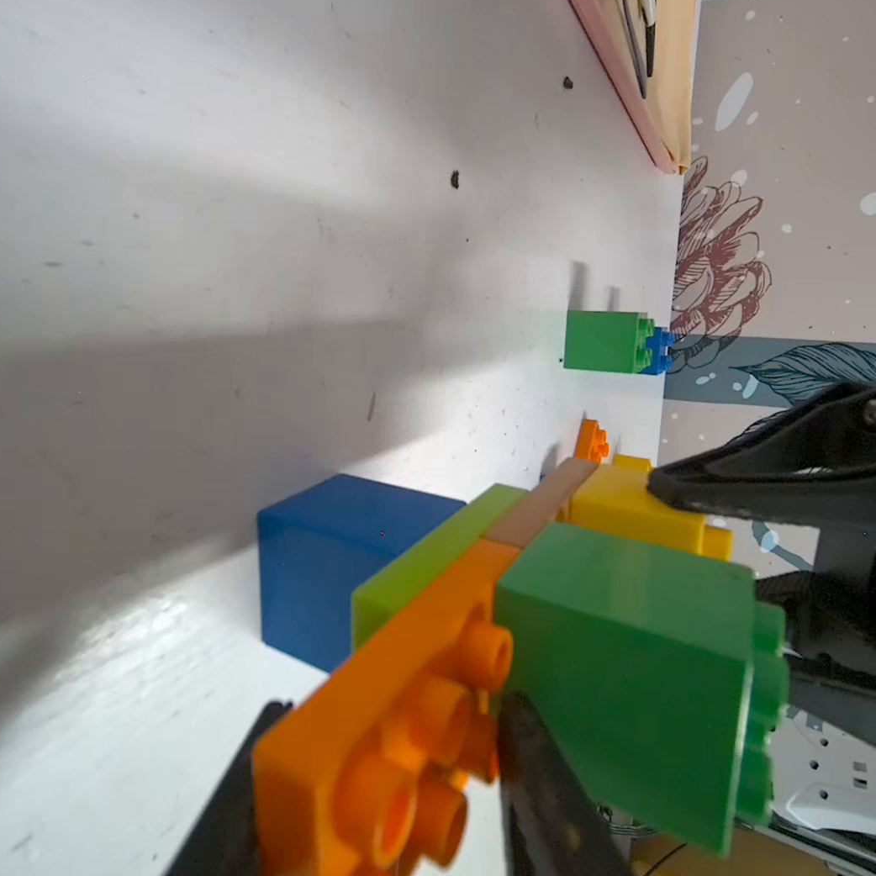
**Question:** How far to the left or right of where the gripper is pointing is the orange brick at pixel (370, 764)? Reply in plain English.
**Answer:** The lateral move that lines the hand up with the orange brick at pixel (370, 764) is 2 mm left.

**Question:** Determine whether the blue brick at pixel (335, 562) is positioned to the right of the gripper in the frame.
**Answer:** No

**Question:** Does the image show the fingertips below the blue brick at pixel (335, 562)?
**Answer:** Yes.

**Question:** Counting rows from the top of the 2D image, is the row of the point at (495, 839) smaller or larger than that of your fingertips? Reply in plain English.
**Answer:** The row number is larger for the point at (495, 839).

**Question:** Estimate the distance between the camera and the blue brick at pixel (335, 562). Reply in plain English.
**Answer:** The distance from the camera to the blue brick at pixel (335, 562) comes out to 123 mm.

